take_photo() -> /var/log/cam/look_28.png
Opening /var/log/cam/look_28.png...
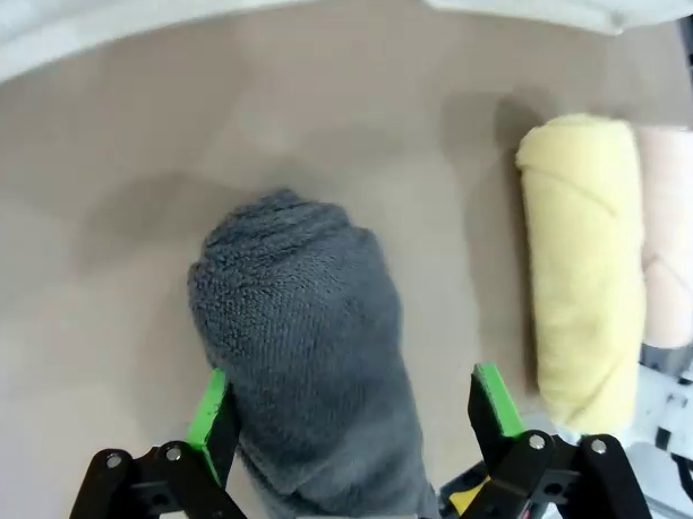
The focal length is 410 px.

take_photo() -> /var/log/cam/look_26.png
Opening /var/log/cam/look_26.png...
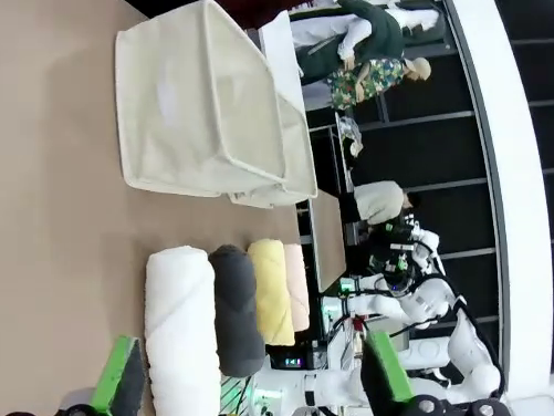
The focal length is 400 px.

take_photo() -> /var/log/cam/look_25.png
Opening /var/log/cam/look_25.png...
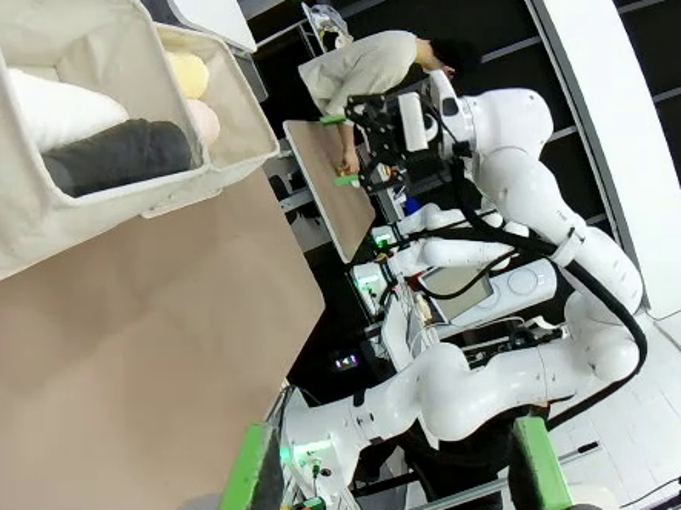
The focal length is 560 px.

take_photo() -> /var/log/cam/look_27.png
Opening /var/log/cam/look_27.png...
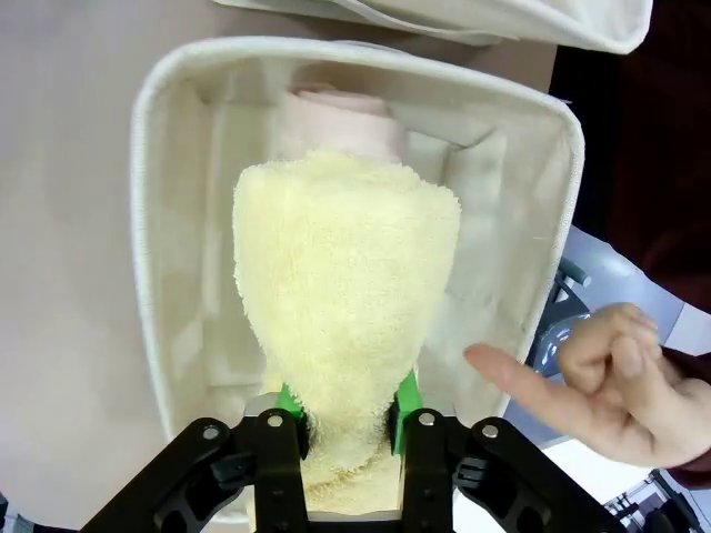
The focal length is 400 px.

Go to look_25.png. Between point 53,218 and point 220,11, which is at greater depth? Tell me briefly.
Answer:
Point 220,11 is more distant.
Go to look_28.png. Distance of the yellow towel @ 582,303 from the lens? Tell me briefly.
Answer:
That's 217 mm.
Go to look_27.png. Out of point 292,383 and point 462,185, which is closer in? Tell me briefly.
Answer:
The nearer one is point 292,383.
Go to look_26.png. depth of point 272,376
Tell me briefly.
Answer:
It's about 1089 mm away.
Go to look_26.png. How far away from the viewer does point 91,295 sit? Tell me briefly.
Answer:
374 mm.
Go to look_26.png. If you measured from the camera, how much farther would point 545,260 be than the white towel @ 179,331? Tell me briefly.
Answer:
It's 3158 mm farther away.
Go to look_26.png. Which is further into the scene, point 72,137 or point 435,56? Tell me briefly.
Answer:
I think point 435,56.
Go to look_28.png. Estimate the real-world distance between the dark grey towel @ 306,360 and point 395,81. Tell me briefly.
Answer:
Estimated: 152 mm.
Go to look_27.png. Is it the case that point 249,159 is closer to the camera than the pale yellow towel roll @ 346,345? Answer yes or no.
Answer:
no
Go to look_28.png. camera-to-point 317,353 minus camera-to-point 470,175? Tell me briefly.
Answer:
That's about -105 mm.
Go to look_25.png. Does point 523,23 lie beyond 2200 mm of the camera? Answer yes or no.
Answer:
yes
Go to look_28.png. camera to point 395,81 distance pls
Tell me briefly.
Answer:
I'd estimate 202 mm.
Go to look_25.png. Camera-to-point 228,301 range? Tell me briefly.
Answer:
It's about 800 mm away.
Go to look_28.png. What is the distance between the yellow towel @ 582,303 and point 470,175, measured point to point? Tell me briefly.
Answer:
Estimated: 103 mm.
